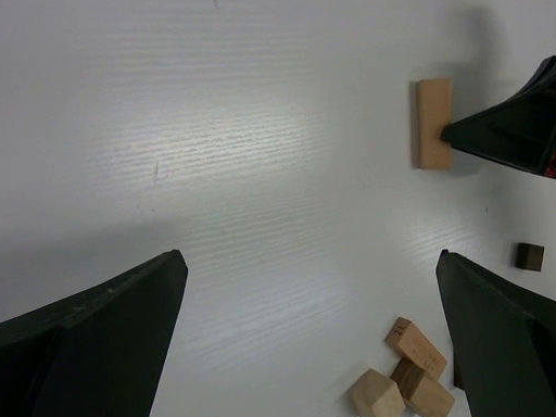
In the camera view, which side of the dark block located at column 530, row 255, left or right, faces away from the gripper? right
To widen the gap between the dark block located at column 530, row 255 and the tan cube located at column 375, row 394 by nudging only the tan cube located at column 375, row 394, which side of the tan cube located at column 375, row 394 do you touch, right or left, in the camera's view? right
